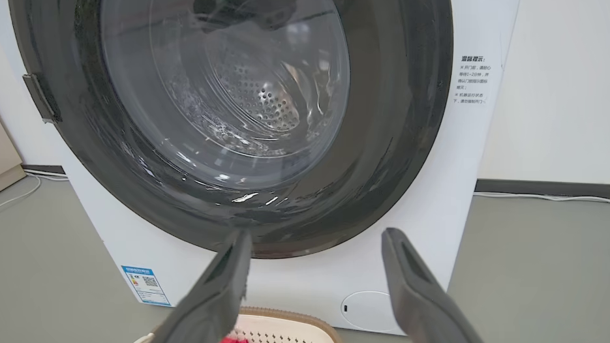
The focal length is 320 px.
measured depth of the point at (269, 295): 0.560m
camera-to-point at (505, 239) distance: 0.744m
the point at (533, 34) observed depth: 0.667m
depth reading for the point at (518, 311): 0.587m
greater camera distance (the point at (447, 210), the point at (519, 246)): The point at (519, 246)
